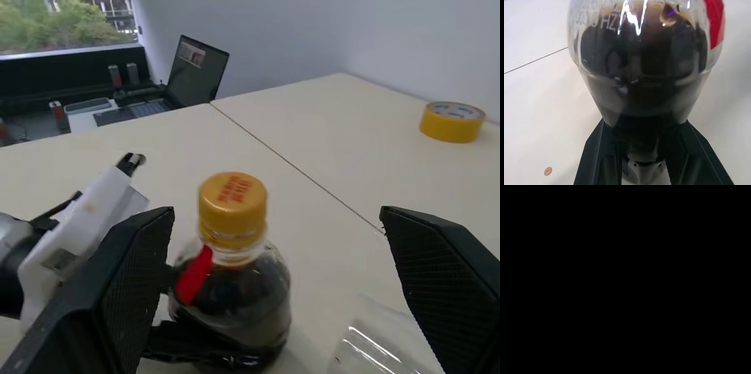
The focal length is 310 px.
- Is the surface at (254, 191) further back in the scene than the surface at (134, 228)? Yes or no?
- Yes
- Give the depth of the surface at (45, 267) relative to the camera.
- Approx. 127 millimeters
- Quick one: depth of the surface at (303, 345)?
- Approx. 236 millimeters
